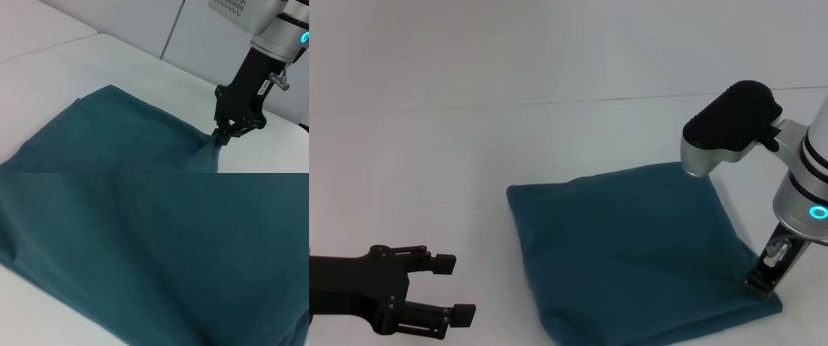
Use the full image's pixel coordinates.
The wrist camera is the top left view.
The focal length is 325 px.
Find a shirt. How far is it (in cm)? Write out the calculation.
Position in the image: (107, 157)
Opposite edges: (8, 158), (218, 158)
Size in the image = 218 − 8 = 210 px
Physical size ≈ 29.7 cm
Depth = focal length × physical size / size in the image = 325 × 29.7 / 210 = 46.0 cm
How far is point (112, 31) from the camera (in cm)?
85.9
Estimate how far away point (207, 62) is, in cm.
80.2
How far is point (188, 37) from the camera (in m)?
0.797
